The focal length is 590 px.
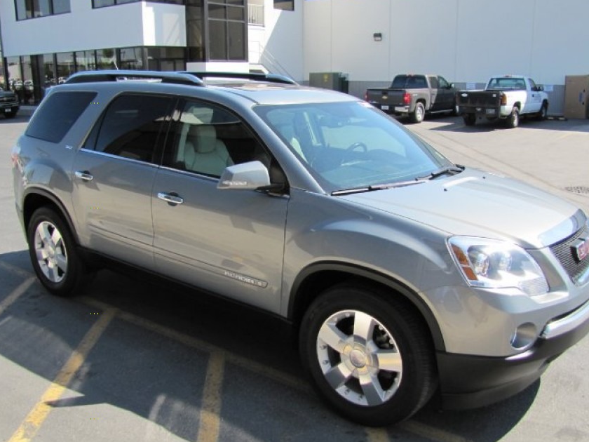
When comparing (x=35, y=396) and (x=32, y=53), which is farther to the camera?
(x=32, y=53)

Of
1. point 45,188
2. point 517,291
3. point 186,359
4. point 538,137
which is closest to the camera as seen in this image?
point 517,291

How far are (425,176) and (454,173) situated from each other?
1.17ft

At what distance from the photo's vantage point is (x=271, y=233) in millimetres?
3476

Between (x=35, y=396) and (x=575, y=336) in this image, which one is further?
(x=35, y=396)

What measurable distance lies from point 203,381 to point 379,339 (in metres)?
1.29

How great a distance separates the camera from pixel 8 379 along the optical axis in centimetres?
383

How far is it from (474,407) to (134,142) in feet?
9.93

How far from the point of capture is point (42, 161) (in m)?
5.15

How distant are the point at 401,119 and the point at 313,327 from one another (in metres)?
23.0

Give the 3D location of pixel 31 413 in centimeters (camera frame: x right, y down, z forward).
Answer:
(-152, 112, 342)

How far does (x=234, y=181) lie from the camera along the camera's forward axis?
3364 millimetres

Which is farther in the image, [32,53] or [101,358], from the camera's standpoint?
[32,53]

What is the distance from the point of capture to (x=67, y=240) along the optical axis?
500 centimetres

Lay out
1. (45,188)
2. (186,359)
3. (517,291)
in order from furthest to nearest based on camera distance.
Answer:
(45,188)
(186,359)
(517,291)

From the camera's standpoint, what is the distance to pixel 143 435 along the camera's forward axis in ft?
10.6

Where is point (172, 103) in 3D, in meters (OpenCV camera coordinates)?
(-0.88, -0.85, 4.27)

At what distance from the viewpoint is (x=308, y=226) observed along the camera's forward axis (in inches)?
130

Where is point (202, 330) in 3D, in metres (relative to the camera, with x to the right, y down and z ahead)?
(-0.72, 0.85, 4.59)

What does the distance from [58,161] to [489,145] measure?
15381 millimetres

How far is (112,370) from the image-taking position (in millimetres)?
3942

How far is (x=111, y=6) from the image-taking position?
27.0m

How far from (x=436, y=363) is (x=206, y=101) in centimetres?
230
